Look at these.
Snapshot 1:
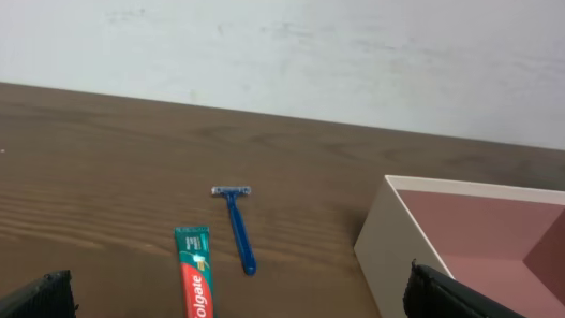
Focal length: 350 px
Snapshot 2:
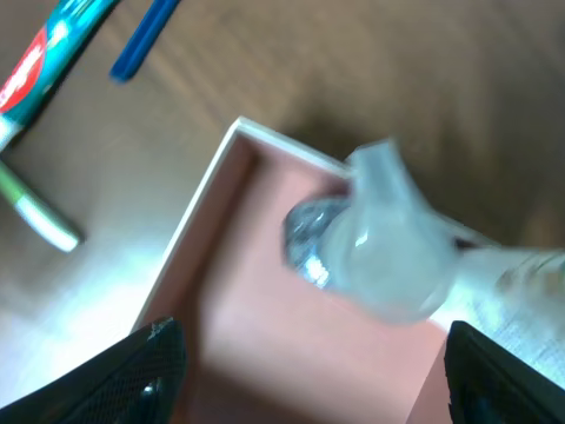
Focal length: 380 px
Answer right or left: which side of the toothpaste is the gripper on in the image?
right
